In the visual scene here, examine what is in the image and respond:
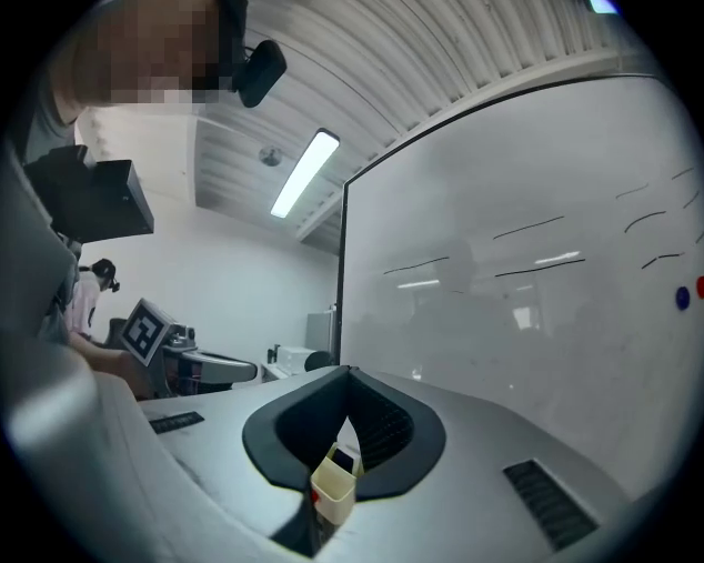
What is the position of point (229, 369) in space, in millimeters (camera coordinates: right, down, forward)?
(-170, 122, 187)

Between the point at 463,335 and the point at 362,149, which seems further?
the point at 362,149

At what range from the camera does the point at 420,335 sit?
25.6cm

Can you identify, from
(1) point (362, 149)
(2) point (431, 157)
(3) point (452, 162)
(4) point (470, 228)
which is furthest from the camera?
(1) point (362, 149)

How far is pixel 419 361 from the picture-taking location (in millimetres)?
245

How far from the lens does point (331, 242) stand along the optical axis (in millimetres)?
3377

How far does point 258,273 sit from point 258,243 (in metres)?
0.498

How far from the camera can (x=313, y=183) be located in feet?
6.512

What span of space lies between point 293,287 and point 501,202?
2781 millimetres

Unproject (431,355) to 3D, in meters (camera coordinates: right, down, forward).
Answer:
(0.123, 0.116, 0.234)

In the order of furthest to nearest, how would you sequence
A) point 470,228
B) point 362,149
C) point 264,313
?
point 264,313 > point 362,149 > point 470,228

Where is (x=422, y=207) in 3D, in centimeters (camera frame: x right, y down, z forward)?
(14.3, -15.1, 31.0)

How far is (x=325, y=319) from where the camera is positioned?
7.810 feet

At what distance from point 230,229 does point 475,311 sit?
117.17 inches

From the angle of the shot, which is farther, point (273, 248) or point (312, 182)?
point (273, 248)

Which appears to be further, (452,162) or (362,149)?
(362,149)

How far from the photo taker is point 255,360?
208.7 centimetres

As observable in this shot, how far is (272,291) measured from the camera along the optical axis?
2467 mm

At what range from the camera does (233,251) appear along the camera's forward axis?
219.0 cm

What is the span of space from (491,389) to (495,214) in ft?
0.843

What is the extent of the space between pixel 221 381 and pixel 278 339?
2.492 metres

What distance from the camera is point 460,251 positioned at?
241 millimetres

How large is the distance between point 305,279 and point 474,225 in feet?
9.285
